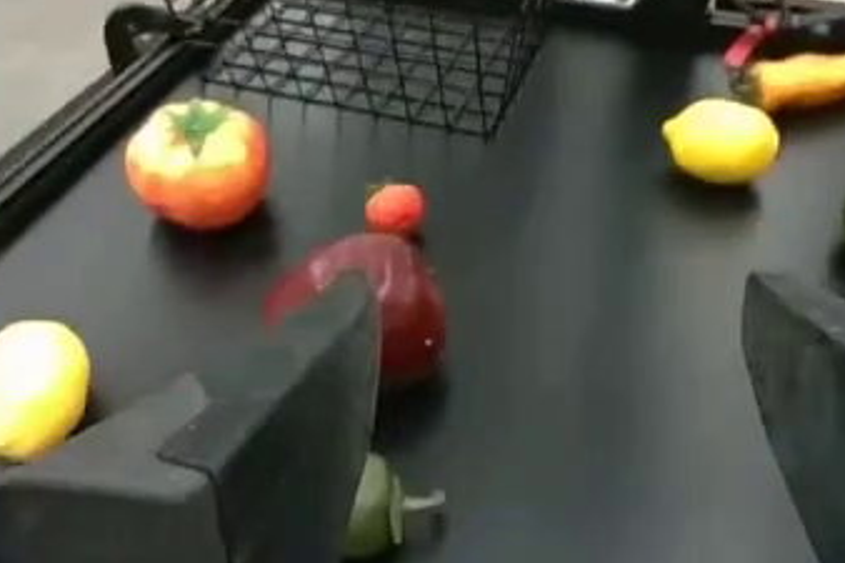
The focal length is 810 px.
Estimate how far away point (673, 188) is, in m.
0.520
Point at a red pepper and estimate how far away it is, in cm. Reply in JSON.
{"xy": [398, 281], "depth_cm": 36.7}
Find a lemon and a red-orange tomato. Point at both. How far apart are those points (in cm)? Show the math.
Lemon: pixel (721, 133), depth ≈ 51.2 cm
Red-orange tomato: pixel (198, 151), depth ≈ 45.4 cm
Offset in the image plane ≈ 30.9 cm
Depth offset = 51.2 - 45.4 = 5.8 cm
Straight-line distance = sqrt(offset in the image plane^2 + depth offset^2) = sqrt(30.9^2 + 5.8^2) = 31.4 cm
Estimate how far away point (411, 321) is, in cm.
36.6
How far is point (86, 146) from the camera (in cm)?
54.3
